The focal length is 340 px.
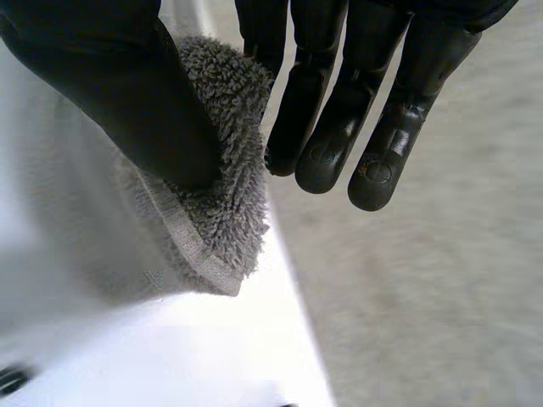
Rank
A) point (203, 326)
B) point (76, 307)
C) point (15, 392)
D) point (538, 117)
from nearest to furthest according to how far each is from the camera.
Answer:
1. point (15, 392)
2. point (76, 307)
3. point (203, 326)
4. point (538, 117)

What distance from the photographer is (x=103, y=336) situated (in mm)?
285

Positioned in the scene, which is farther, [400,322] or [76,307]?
[400,322]

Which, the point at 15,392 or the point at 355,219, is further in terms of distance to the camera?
the point at 355,219

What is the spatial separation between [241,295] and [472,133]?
1.483 feet

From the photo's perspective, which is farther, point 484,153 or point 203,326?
point 484,153

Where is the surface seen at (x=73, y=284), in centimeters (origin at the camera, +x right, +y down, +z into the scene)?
(-16.3, 7.0, 27.7)

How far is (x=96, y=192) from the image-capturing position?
1.066 feet

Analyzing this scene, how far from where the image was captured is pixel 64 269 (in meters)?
0.276

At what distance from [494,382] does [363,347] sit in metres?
0.206

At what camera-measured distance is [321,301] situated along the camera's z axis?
0.652 m

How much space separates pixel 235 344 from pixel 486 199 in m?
0.449

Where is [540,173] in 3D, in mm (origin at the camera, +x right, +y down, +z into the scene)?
(415, -42, 505)

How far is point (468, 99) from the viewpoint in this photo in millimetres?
545

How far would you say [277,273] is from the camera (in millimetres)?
618

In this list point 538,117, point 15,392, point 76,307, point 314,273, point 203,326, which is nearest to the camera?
point 15,392

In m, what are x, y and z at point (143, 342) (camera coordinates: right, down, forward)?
(-0.118, 0.135, 0.315)

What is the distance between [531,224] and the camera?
1.673 ft

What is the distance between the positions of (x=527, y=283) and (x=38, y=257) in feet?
2.098

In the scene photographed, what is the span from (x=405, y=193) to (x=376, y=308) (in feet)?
0.703

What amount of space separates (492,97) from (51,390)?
666 millimetres

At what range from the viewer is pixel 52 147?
304mm

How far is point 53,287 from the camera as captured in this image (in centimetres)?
26.2
